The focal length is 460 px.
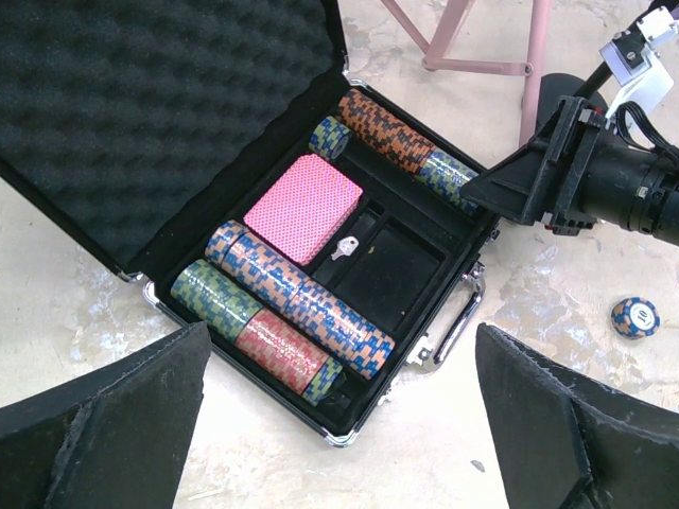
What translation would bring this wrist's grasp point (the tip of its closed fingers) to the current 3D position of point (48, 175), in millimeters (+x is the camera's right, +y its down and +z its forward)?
(-182, -75, 145)

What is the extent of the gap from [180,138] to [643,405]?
14.16 inches

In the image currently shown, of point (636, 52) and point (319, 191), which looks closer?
point (636, 52)

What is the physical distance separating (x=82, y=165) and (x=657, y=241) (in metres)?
0.563

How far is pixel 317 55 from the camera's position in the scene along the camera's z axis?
446mm

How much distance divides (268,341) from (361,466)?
132 millimetres

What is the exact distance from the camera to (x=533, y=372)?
0.098m

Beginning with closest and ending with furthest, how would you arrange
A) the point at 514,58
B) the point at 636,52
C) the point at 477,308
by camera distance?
the point at 636,52 → the point at 477,308 → the point at 514,58

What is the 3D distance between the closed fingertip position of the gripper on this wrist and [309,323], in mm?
230

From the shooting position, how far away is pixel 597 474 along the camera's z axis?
7.1 cm

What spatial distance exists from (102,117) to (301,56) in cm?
19.9

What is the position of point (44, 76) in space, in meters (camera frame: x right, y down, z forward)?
(-0.168, -0.102, 0.269)

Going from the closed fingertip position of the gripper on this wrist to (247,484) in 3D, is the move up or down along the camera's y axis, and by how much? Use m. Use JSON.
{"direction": "down", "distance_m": 0.158}

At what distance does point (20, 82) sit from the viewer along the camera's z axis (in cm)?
26.1

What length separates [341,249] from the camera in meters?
0.434

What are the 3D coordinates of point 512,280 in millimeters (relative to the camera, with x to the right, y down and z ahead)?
(178, 27, 455)

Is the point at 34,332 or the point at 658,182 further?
the point at 34,332

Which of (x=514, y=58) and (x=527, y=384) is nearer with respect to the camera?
(x=527, y=384)

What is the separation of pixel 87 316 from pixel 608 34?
712mm

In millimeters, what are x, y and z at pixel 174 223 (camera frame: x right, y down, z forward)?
(-137, -26, 389)

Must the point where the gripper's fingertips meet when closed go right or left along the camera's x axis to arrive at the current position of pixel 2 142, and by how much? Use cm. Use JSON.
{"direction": "left", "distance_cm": 18.9}

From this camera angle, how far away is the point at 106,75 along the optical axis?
29.9cm

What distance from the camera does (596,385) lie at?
0.298 feet

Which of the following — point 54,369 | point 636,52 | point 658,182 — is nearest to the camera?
point 658,182

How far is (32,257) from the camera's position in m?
0.407

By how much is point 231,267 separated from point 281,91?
0.175 metres

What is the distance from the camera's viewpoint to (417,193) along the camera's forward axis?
455 mm
